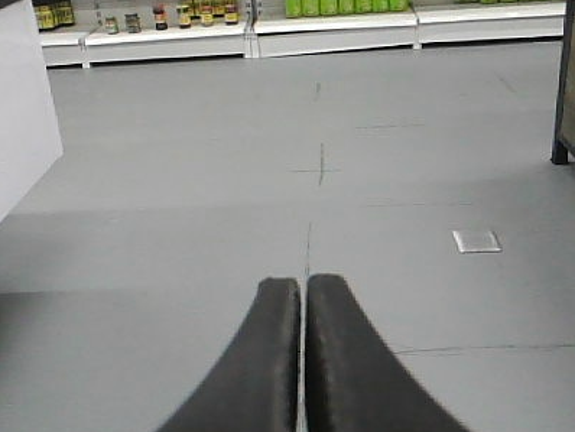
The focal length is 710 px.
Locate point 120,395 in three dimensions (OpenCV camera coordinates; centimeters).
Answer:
(-35.3, 37.6, 156.3)

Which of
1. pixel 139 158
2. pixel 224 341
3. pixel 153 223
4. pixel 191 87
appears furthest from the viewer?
pixel 191 87

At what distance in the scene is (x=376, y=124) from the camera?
2864 millimetres

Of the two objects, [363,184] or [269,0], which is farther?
[269,0]

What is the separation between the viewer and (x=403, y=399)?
0.082 metres

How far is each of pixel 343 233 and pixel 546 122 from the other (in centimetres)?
115.6

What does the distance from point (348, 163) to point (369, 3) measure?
1.729 metres

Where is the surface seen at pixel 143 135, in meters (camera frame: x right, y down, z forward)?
(-0.599, -0.337, 2.954)

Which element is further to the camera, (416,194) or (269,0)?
(269,0)

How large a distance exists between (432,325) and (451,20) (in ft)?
8.207

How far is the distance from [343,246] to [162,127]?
1278 millimetres

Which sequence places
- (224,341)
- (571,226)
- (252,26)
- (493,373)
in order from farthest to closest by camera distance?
(252,26) → (571,226) → (224,341) → (493,373)

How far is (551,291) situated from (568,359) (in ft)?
0.827

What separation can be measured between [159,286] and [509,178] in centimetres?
118.7

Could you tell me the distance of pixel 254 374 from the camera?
0.087 metres

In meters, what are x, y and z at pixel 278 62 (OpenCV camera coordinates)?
(-0.053, -0.823, 3.778)

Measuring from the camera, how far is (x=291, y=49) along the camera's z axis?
3.882 m

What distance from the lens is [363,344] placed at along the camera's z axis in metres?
0.094

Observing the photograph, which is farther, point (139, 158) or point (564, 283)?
point (139, 158)

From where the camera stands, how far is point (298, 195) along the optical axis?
2337 mm

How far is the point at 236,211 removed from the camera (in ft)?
7.470

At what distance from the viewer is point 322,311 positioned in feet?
0.341

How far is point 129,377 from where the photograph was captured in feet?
5.289
